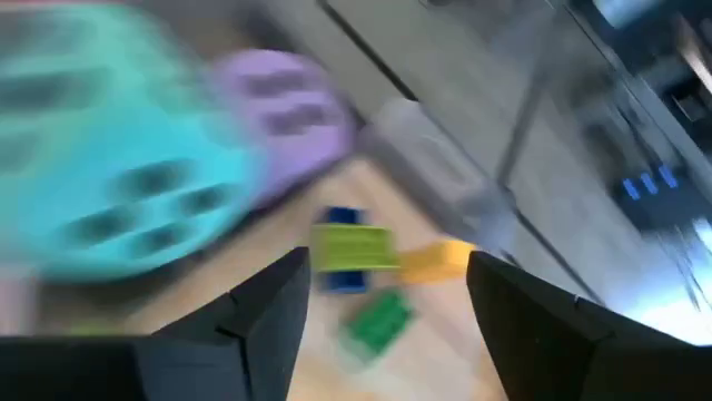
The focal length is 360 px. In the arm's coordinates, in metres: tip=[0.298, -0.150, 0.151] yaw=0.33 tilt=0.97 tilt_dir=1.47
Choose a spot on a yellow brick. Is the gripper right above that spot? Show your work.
Yellow brick: at (436, 262)
Where the gripper would land: (239, 331)
Offset right in the image ≈ 0.130 m
Offset up in the image ≈ 0.057 m
Image right, in the arm's axes = (cos(yaw), sin(yaw)) = (cos(0.33), sin(0.33)) = (0.946, 0.324)
Image up, in the arm's axes = (-sin(yaw), cos(yaw)) = (-0.324, 0.946)
Move = offset right × image right + offset up × image up = 0.130 × (0.946, 0.324) + 0.057 × (-0.324, 0.946) = (0.105, 0.096) m
Goal = tip + move = (0.298, -0.150) + (0.105, 0.096) = (0.403, -0.054) m
Length of the move = √(0.105² + 0.096²) = 0.142 m
Lined up (within 0.02 m)? 0.142 ≥ 0.02, so no
